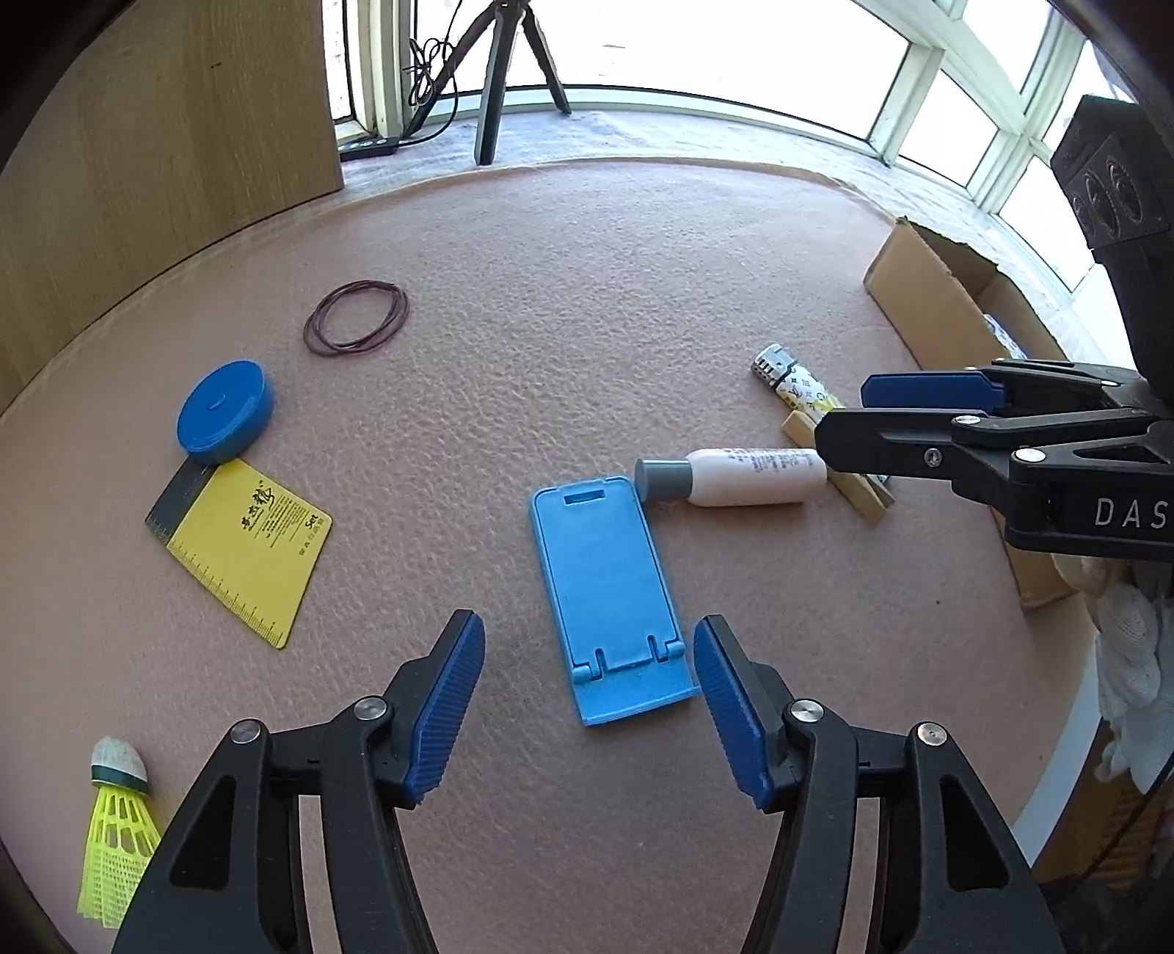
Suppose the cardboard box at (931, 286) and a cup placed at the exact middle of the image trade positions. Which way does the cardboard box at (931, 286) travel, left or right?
Left
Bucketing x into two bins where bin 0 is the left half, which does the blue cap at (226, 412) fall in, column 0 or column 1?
Column 0
